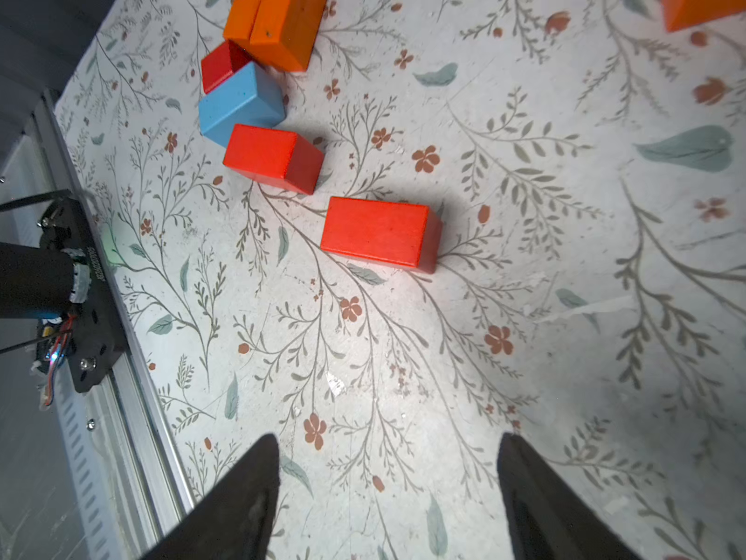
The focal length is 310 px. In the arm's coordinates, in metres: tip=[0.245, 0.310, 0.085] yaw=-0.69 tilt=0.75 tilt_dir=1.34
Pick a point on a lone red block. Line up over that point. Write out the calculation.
Lone red block: pixel (378, 231)
Spot straight below the gripper: (449, 406)
Gap right in the picture ≈ -0.028 m
Gap up in the picture ≈ 0.082 m
Picture right, in the arm's axes = (cos(yaw), sin(yaw)) = (cos(-0.69), sin(-0.69)) = (0.771, -0.637)
Picture up, in the arm's axes = (-sin(yaw), cos(yaw)) = (0.637, 0.771)
Move = gap right * picture right + gap up * picture up = -0.028 * (0.771, -0.637) + 0.082 * (0.637, 0.771) = (0.031, 0.081) m
Target = tip + move = (0.245, 0.310) + (0.031, 0.081) = (0.276, 0.391) m
Length of the move = sqrt(0.031^2 + 0.081^2) = 0.087 m
Lined up before moving (within 0.02 m)? 0.087 >= 0.02, so no
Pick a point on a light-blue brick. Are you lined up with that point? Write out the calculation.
Light-blue brick: pixel (239, 103)
Spot straight below the gripper: (449, 406)
Gap right in the picture ≈ -0.134 m
Gap up in the picture ≈ 0.180 m
Picture right, in the arm's axes = (cos(yaw), sin(yaw)) = (cos(-0.69), sin(-0.69)) = (0.771, -0.637)
Picture up, in the arm's axes = (-sin(yaw), cos(yaw)) = (0.637, 0.771)
Move = gap right * picture right + gap up * picture up = -0.134 * (0.771, -0.637) + 0.180 * (0.637, 0.771) = (0.011, 0.224) m
Target = tip + move = (0.245, 0.310) + (0.011, 0.224) = (0.256, 0.534) m
Length of the move = sqrt(0.011^2 + 0.224^2) = 0.224 m
Lined up (within 0.02 m)? 0.224 >= 0.02, so no
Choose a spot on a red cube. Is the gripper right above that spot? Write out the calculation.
Red cube: pixel (220, 65)
Spot straight below the gripper: (449, 406)
Gap right in the picture ≈ -0.156 m
Gap up in the picture ≈ 0.214 m
Picture right, in the arm's axes = (cos(yaw), sin(yaw)) = (cos(-0.69), sin(-0.69)) = (0.771, -0.637)
Picture up, in the arm's axes = (-sin(yaw), cos(yaw)) = (0.637, 0.771)
Move = gap right * picture right + gap up * picture up = -0.156 * (0.771, -0.637) + 0.214 * (0.637, 0.771) = (0.016, 0.264) m
Target = tip + move = (0.245, 0.310) + (0.016, 0.264) = (0.261, 0.574) m
Length of the move = sqrt(0.016^2 + 0.264^2) = 0.264 m
Lined up (within 0.02 m)? 0.264 >= 0.02, so no
